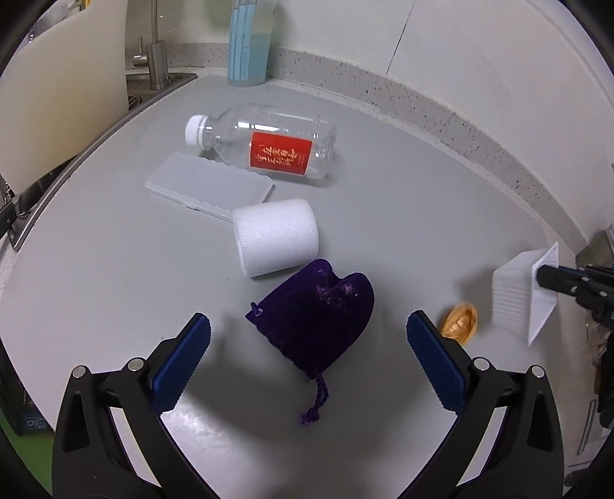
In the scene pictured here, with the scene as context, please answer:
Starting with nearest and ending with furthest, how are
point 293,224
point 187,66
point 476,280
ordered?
1. point 293,224
2. point 476,280
3. point 187,66

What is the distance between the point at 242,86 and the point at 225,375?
37.3 cm

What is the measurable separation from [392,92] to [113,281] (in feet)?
1.366

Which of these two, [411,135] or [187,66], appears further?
[187,66]

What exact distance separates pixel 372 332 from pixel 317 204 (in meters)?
0.112

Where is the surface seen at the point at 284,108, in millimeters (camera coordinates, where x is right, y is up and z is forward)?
(-28, 185, 271)

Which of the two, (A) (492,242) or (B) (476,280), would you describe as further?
(A) (492,242)

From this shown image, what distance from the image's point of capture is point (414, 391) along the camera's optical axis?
0.433ft

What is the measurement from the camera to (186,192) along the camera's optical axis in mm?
172

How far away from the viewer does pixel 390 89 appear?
11.24 inches

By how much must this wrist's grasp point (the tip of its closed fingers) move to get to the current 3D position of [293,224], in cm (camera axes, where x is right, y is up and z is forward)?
(-0.7, 4.9, 0.2)

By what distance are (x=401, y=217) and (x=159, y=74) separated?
439 mm

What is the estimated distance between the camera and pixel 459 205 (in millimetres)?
241

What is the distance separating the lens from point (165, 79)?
0.278m

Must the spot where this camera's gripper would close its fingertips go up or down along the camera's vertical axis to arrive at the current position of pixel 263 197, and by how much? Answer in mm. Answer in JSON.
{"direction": "up", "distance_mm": 76}

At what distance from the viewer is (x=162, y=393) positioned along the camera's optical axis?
0.058 m

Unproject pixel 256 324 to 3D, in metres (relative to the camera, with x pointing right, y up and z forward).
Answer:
(-0.029, -0.043, 0.128)

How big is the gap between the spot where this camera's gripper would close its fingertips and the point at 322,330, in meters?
0.016

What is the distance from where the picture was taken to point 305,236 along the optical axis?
134 mm

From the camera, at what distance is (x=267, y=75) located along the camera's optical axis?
1.069ft

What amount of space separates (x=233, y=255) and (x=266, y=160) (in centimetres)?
7.7

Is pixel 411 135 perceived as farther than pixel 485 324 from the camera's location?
Yes

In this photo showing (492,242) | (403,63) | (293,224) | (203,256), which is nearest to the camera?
(293,224)

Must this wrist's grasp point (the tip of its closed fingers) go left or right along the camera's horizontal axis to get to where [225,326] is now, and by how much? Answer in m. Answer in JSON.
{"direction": "left", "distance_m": 0.050}

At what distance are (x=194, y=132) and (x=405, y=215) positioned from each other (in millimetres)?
206

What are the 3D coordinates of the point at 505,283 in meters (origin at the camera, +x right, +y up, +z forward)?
(0.123, -0.022, 0.106)

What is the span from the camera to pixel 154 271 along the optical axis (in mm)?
142
